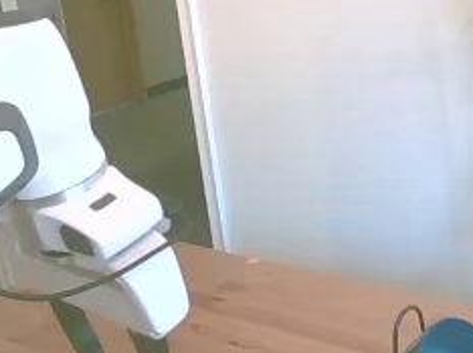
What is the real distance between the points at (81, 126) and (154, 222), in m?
0.091
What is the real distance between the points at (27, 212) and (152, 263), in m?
0.102
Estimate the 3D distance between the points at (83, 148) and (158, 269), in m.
0.108
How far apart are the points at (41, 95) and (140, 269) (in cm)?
14.5
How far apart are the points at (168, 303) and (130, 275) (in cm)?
4.3
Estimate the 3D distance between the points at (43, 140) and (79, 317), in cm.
21.7
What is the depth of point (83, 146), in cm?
60.3
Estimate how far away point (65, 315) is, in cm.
71.6
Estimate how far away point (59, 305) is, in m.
0.715
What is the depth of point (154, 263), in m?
0.595
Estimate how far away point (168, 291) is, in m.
0.604
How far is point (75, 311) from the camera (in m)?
0.716
